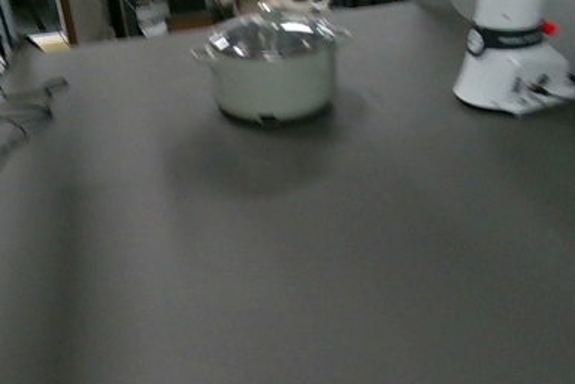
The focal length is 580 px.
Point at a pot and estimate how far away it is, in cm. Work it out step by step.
Position in the image: (272, 57)
Endpoints: (206, 43), (335, 85)
Apparent size = sqrt((335 - 206)^2 + (85 - 43)^2) = 136 px
Actual size: about 25.5 cm
Depth = focal length * actual size / apparent size = 580 * 25.5 / 136 = 108.8 cm
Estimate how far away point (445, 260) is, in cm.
75.7
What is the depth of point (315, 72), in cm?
104.7
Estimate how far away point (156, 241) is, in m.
0.84
